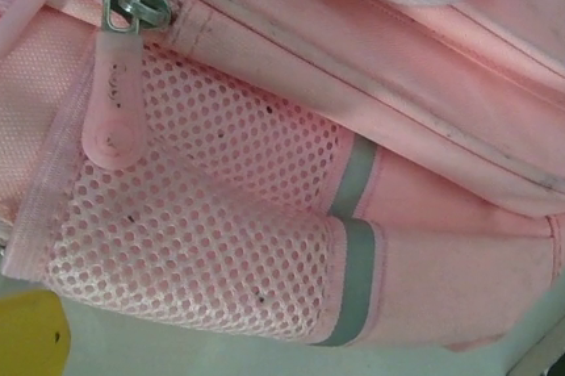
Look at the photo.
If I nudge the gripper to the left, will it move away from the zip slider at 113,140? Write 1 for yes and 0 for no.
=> 0
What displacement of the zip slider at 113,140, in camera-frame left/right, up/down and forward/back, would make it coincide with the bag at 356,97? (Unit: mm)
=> Right 57 millimeters, then up 11 millimeters, then forward 25 millimeters
